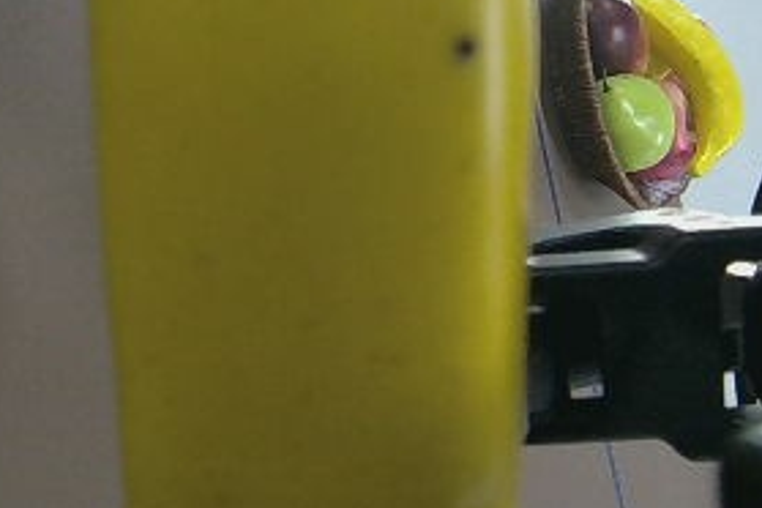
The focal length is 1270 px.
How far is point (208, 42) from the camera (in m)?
0.109
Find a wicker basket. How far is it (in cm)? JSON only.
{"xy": [569, 83], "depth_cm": 98.1}
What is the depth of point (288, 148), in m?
0.109
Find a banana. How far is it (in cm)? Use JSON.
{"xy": [315, 42], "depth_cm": 10.7}
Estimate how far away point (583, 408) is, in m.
0.217
